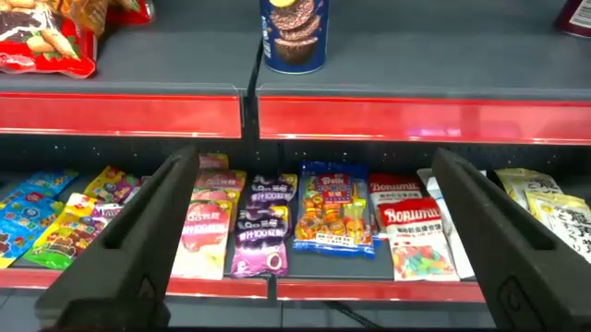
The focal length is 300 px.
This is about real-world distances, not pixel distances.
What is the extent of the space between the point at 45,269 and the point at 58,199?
0.160m

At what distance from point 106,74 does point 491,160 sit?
2.639ft

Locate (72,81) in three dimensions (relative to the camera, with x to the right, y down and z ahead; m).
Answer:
(-0.219, -0.089, 0.297)

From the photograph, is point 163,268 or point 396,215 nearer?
point 163,268

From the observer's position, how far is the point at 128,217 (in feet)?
0.280

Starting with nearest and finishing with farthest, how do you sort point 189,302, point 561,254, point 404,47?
1. point 561,254
2. point 404,47
3. point 189,302

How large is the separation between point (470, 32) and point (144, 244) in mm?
445

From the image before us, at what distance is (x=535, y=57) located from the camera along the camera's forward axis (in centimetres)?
33.2

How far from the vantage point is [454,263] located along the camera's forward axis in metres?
0.596

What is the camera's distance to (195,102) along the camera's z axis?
0.928 feet

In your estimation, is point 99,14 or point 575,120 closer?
point 575,120

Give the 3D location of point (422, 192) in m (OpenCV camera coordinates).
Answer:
(0.288, 0.048, 0.682)

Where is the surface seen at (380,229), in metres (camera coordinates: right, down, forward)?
(0.180, 0.121, 0.632)

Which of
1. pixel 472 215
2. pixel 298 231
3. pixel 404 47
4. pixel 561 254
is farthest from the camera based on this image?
pixel 298 231

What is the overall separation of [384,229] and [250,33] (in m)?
0.452

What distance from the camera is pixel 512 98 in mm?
274

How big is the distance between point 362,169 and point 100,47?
0.558 metres

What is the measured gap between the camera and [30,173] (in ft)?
2.533

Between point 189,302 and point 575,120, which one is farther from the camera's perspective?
point 189,302

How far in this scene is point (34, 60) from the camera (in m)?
0.298

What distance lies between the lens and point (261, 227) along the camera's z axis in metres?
0.636

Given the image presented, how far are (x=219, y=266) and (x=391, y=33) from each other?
0.492m

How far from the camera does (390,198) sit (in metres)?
0.674
